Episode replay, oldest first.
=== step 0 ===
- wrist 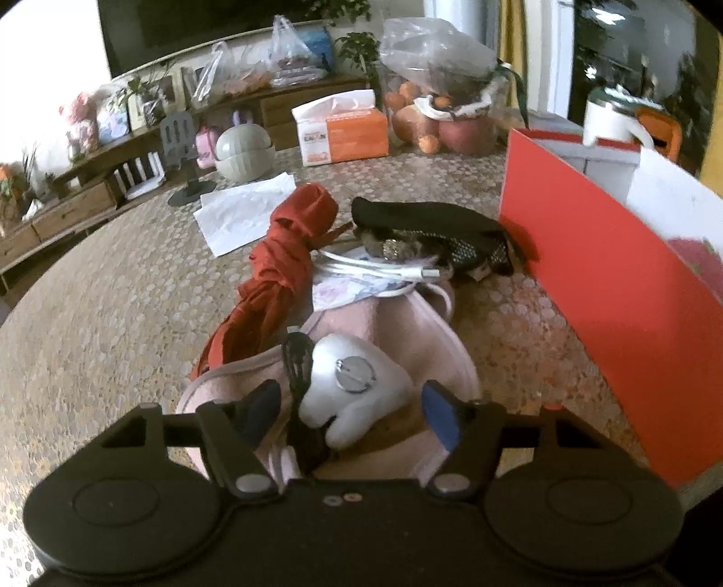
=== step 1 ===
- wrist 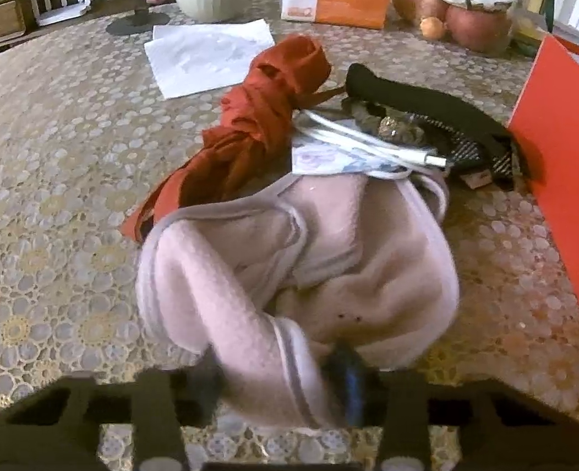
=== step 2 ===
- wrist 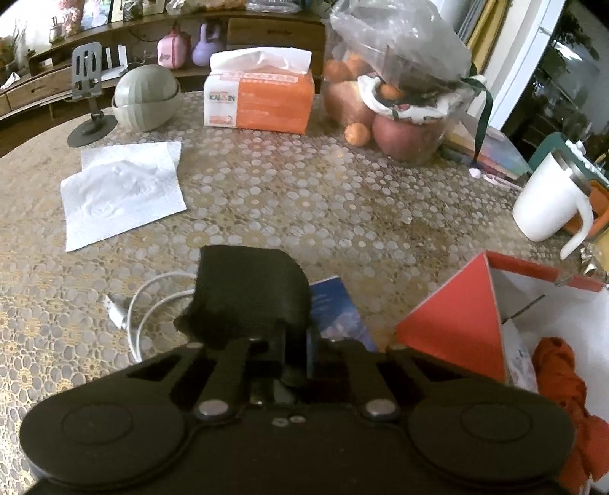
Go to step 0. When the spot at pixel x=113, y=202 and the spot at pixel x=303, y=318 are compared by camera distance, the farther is the spot at pixel x=113, y=202.
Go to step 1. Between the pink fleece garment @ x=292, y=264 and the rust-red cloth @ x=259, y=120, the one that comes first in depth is the pink fleece garment.
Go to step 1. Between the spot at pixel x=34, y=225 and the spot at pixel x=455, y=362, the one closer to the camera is the spot at pixel x=455, y=362.
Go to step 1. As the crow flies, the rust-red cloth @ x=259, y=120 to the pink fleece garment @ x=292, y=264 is 91 millimeters.
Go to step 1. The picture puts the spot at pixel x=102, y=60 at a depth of 369 millimeters.
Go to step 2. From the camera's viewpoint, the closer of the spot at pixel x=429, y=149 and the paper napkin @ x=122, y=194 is the paper napkin @ x=122, y=194.
